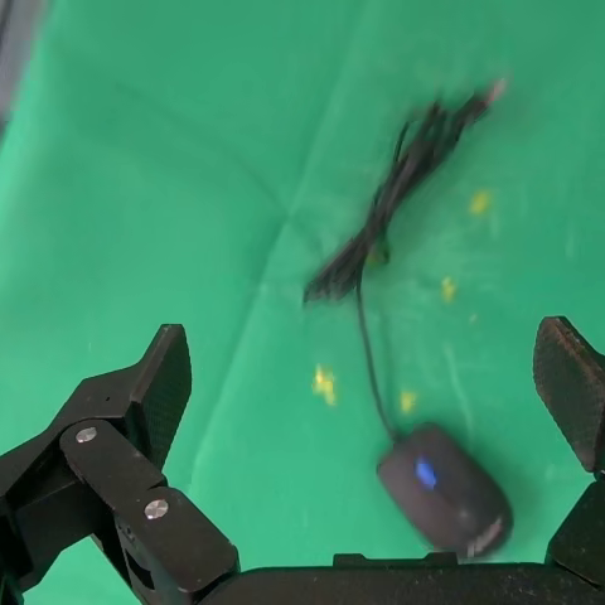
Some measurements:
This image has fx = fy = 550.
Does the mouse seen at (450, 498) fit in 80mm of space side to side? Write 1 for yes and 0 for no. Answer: 1
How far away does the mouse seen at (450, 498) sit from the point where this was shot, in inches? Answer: The depth is 12.8in.
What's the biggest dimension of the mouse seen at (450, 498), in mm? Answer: Around 85mm long.
